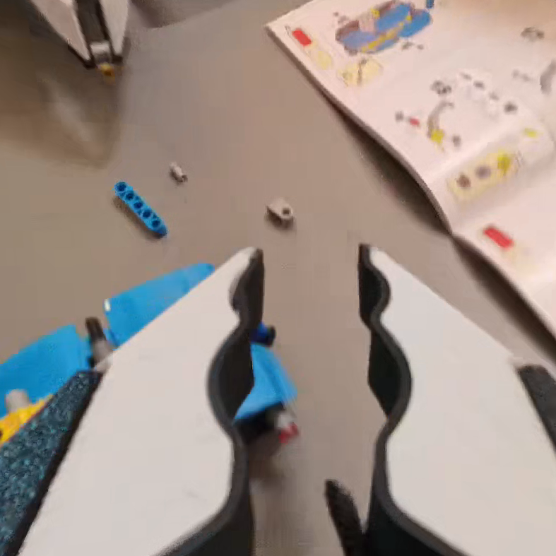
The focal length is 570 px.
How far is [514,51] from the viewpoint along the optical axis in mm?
286

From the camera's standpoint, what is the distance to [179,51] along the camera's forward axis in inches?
14.06

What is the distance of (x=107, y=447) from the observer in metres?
0.080

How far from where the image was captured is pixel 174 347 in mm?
100

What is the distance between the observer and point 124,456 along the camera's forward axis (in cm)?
7.9

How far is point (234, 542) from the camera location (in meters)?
0.071

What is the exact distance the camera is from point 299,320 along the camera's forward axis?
10.12 inches

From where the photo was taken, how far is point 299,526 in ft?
0.703

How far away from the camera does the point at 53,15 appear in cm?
27.9
